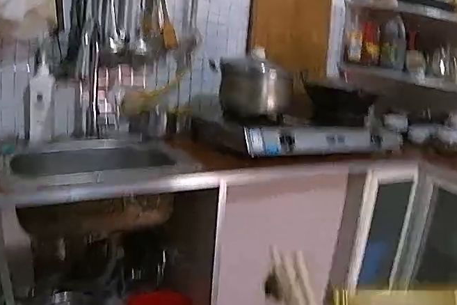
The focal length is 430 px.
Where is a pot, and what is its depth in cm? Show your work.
Position in the image: (254, 87)
Endpoints: (220, 83), (292, 83)
Apparent size = 292 - 220 = 72 px
True size ≈ 22.9 cm
Distance from the camera = focal length * true size / apparent size = 430 * 22.9 / 72 = 136.8 cm
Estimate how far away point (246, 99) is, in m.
1.297
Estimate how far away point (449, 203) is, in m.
1.504
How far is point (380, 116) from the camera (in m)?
2.086
